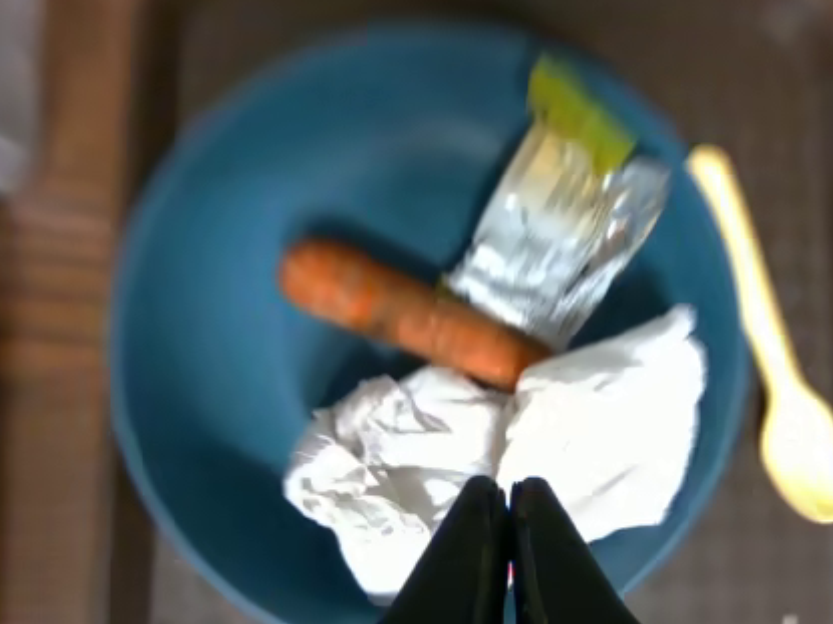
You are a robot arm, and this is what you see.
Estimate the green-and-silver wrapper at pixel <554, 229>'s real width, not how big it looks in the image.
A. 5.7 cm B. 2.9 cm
A

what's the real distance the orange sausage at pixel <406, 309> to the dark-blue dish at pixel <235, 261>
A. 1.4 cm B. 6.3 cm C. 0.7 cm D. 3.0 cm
B

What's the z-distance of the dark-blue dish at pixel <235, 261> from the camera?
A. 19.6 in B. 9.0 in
B

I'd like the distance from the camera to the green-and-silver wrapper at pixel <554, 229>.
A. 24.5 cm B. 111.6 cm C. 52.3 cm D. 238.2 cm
A

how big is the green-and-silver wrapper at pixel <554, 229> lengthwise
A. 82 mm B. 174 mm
A

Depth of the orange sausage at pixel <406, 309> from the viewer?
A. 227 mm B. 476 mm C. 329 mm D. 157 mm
A

